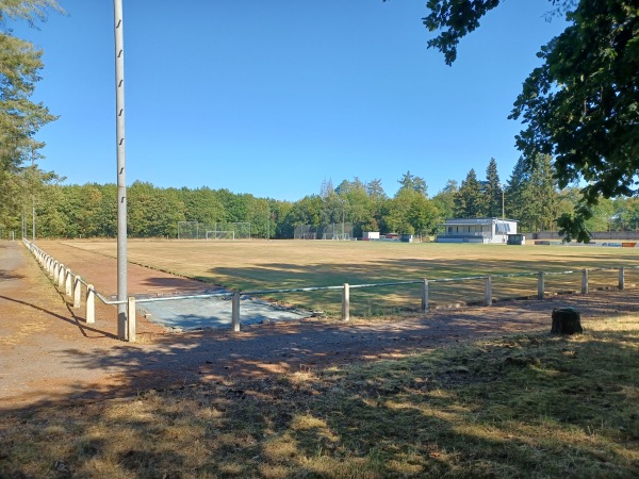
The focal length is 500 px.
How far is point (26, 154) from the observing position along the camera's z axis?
65.1ft

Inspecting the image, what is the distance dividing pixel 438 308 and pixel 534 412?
29.0 ft

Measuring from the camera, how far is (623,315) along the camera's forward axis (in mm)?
12117

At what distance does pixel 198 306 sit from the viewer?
49.0 ft

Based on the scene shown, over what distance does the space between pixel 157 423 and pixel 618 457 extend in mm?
4299

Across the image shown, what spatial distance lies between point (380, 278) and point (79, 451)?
18677mm

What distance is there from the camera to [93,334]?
10375 mm

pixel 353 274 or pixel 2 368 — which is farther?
pixel 353 274

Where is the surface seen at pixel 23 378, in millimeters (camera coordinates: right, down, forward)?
(-4149, 1951, 6969)

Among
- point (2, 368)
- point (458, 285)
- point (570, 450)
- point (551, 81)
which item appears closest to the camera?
point (570, 450)

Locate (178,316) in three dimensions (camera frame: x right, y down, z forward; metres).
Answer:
(-3.75, 2.05, 13.20)

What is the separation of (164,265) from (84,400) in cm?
2588

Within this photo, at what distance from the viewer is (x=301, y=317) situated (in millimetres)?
12672

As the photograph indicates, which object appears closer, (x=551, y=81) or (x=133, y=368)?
(x=551, y=81)

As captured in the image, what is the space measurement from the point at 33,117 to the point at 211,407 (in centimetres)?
1732

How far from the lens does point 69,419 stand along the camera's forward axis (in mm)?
5234

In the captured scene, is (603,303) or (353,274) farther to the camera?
(353,274)

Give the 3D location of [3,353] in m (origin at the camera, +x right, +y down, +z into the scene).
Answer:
(-5.39, 1.95, 8.47)

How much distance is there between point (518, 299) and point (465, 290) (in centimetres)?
294

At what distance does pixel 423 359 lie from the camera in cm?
781

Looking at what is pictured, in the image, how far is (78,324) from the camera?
11648 mm

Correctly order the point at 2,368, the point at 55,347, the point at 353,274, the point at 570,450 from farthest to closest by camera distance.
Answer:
the point at 353,274, the point at 55,347, the point at 2,368, the point at 570,450

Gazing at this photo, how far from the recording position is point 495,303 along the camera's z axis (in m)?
15.0
